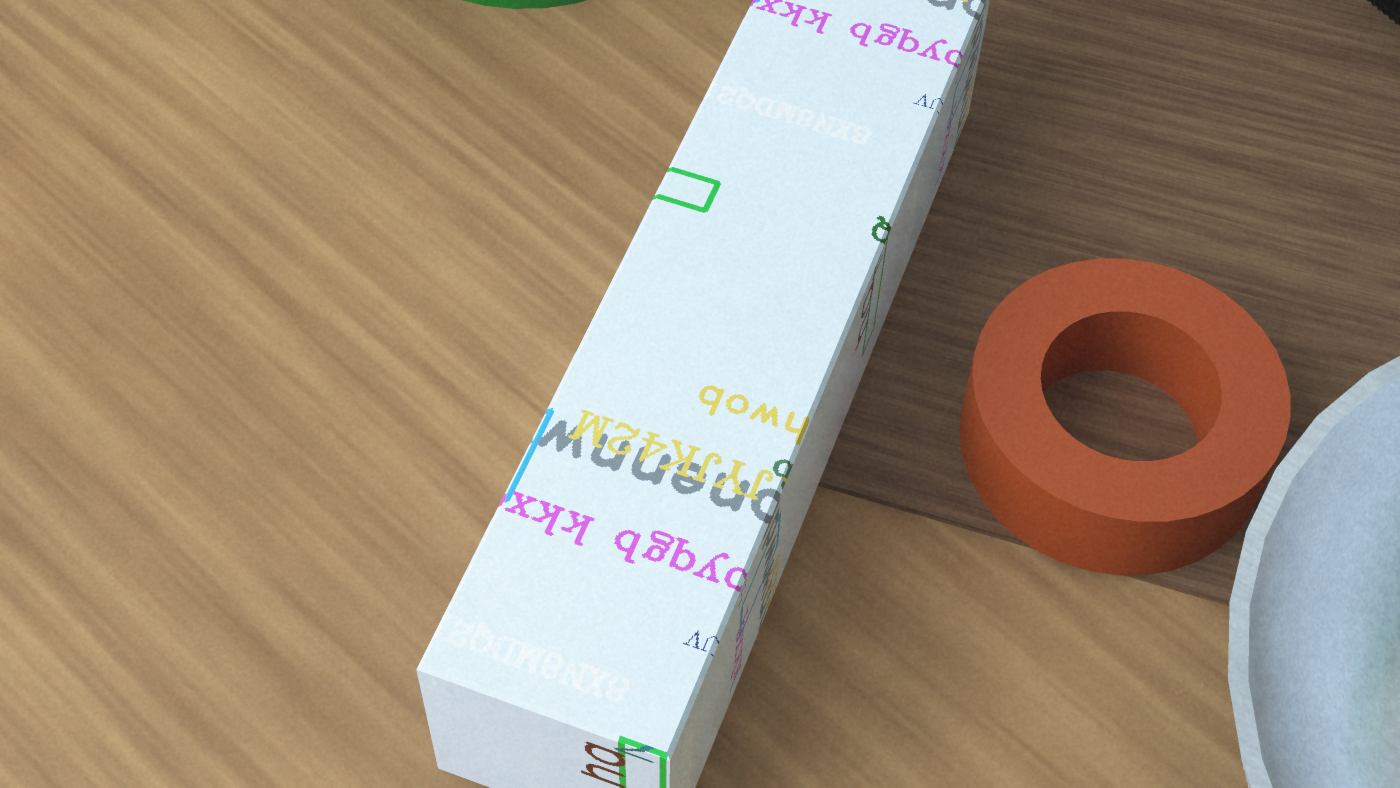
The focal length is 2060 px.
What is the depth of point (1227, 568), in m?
0.37
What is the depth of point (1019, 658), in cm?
35.8
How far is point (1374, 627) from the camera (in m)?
0.35
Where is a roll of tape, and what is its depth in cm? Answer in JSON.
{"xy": [1153, 346], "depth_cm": 38.0}
